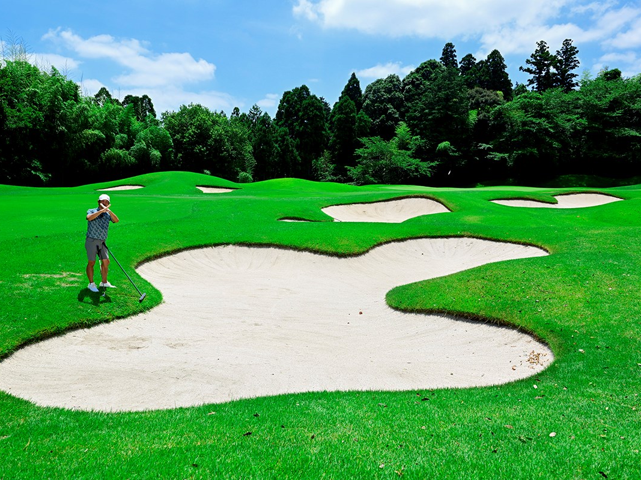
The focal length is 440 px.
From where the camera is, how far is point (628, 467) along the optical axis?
4.41 metres

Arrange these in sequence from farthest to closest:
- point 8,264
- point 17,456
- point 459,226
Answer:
point 459,226 > point 8,264 > point 17,456

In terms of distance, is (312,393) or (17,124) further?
(17,124)

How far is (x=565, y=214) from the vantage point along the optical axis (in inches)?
1037

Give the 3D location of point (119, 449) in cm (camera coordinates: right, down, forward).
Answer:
(-226, 235, 489)

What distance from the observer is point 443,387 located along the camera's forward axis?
805cm

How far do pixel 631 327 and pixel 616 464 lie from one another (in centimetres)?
601

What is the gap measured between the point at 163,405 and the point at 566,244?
15982 mm

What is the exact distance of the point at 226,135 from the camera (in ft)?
227

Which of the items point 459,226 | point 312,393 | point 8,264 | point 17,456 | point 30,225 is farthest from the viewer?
point 459,226

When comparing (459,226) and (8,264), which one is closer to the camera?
(8,264)

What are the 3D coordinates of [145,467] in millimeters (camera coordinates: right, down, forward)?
(-1796, 2335, 4466)

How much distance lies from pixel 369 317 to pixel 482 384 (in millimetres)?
4786

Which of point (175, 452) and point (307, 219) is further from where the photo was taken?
point (307, 219)

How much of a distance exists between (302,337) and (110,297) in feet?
16.9

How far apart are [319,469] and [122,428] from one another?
9.05ft

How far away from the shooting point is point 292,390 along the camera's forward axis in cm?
806

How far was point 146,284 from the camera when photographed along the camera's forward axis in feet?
42.8

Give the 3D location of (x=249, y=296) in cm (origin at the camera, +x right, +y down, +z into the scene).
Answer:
(-225, 180, 1384)

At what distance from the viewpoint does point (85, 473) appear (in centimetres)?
431

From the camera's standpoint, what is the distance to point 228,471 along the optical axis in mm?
4440

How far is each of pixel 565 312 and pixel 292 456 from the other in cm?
845

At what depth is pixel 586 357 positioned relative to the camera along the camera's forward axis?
8434 millimetres
